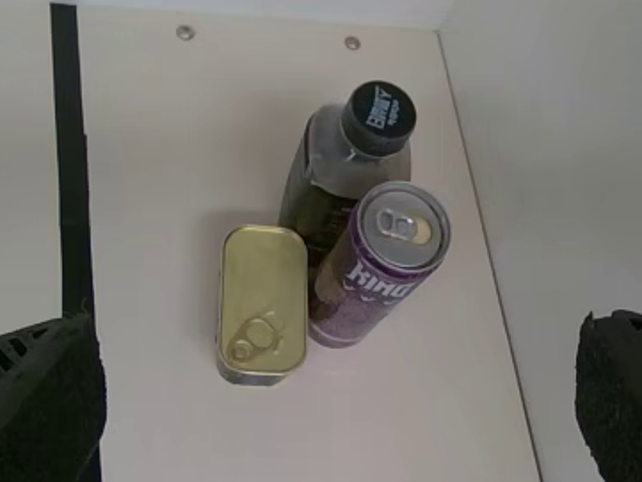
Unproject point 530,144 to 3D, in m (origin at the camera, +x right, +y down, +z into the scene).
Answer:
(0.157, -0.072, 0.515)

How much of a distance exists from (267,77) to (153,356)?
0.248m

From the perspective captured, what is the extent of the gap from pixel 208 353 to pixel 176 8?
0.287 m

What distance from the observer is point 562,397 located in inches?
18.86

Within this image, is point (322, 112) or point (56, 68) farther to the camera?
point (56, 68)

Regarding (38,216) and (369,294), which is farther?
(38,216)

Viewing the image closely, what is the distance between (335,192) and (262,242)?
7.6 centimetres

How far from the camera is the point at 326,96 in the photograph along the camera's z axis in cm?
59.2

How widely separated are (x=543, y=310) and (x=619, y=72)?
176 millimetres

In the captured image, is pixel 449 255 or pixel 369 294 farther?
pixel 449 255

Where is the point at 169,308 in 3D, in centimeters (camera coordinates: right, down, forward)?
(-10.2, 4.7, 48.8)

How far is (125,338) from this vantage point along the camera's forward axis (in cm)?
47.2

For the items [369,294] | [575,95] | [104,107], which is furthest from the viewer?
[104,107]

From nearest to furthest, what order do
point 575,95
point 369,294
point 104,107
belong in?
point 369,294
point 575,95
point 104,107

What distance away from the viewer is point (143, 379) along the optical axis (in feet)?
1.522

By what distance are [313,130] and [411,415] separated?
0.704 feet

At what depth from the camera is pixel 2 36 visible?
544 millimetres

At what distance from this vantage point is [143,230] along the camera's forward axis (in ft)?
1.664

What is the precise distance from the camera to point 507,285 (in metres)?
0.545

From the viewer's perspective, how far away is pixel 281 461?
0.462 metres

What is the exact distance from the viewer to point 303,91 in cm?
58.8

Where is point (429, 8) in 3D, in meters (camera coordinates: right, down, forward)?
(0.096, -0.205, 0.624)

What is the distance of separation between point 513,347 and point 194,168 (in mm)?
280
